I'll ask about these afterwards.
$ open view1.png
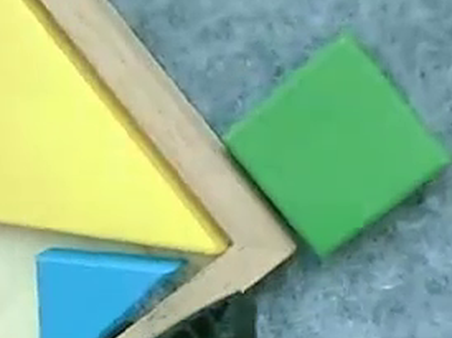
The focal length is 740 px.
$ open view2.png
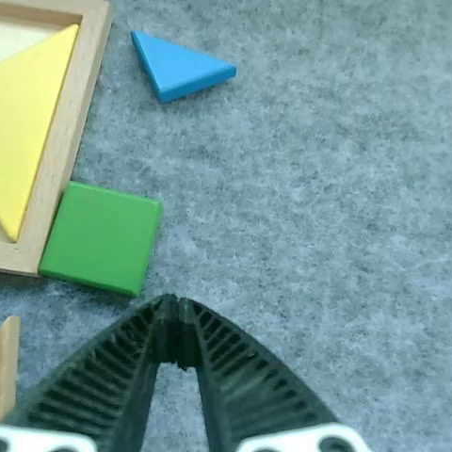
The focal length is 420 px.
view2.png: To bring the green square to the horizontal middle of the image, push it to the right.
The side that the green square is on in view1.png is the right.
